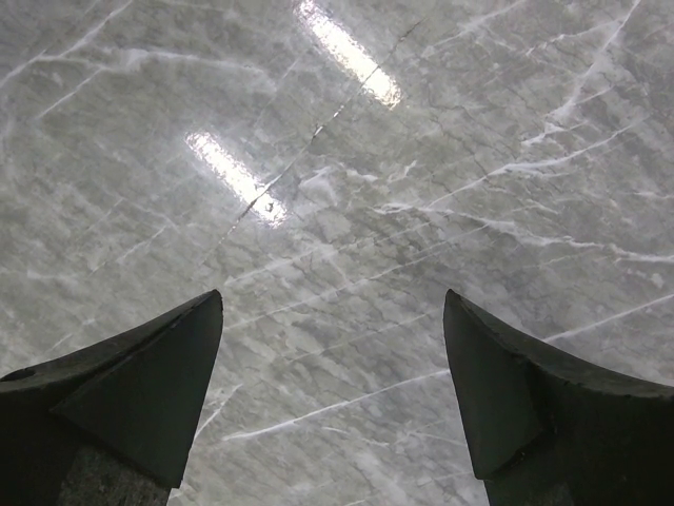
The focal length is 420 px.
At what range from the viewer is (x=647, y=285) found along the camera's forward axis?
0.235m

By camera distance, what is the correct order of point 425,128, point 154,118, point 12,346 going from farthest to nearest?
1. point 12,346
2. point 154,118
3. point 425,128

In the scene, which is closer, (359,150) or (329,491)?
(359,150)

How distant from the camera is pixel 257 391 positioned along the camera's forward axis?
0.288m

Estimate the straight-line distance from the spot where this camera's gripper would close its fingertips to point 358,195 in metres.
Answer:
0.112

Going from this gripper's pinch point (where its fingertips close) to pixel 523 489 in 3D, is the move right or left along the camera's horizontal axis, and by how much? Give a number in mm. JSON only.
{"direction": "right", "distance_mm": 41}

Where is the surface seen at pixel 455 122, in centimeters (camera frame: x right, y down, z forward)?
(6.2, -7.2, 23.2)

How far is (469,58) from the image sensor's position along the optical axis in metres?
0.224

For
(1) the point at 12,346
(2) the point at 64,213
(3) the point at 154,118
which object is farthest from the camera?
(1) the point at 12,346

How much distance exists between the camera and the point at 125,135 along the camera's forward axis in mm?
262

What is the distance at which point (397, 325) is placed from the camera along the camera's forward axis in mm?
262

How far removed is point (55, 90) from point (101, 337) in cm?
17.0

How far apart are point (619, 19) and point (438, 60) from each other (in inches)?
3.61

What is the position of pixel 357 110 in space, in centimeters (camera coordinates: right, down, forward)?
(0.7, -8.1, 23.8)

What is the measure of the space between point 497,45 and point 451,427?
0.762ft

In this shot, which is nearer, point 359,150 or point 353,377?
point 359,150

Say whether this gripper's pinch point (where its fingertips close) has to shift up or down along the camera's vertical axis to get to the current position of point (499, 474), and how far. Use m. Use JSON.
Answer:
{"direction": "down", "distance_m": 0.033}

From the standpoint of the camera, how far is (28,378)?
0.244ft

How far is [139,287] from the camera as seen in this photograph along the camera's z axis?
0.931ft

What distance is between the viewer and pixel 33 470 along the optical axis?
6.3 centimetres

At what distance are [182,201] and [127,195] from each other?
39 millimetres

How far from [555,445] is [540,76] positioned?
0.687ft

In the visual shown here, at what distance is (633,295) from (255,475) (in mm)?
280

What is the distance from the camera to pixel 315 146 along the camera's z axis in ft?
0.807

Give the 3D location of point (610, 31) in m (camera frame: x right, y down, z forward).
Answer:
(0.137, -0.113, 0.211)

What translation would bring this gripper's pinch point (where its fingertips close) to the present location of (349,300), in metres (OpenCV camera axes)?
(0.008, 0.013, 0.114)

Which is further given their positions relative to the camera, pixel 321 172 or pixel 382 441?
pixel 382 441
